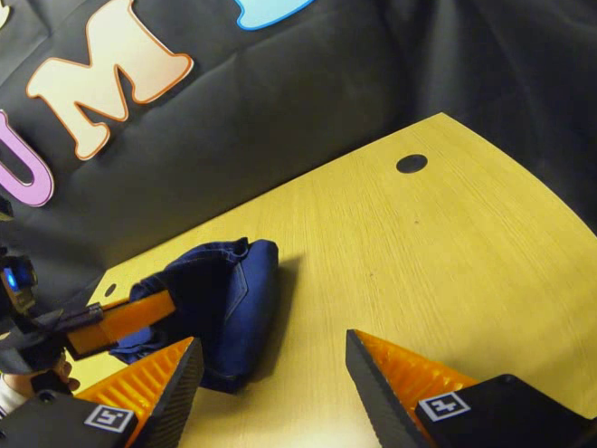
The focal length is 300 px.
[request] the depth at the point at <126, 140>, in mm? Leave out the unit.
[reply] 542
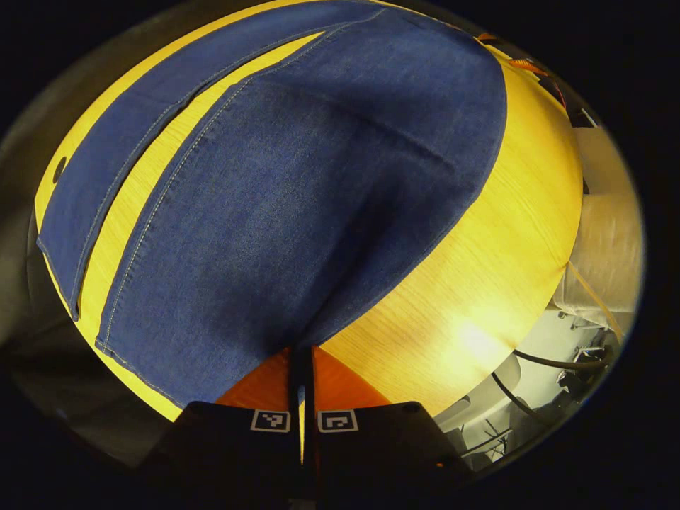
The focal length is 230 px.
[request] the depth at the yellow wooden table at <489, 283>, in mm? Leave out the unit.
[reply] 138
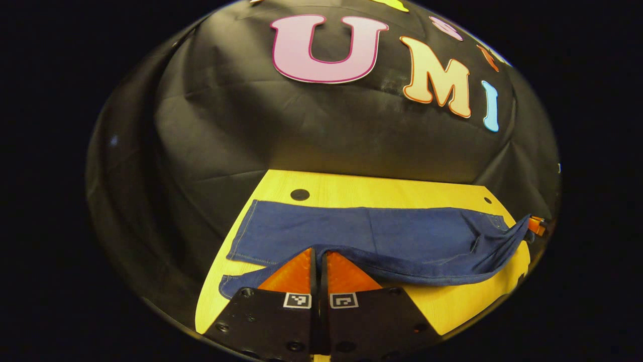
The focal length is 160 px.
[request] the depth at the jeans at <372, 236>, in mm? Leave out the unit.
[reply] 307
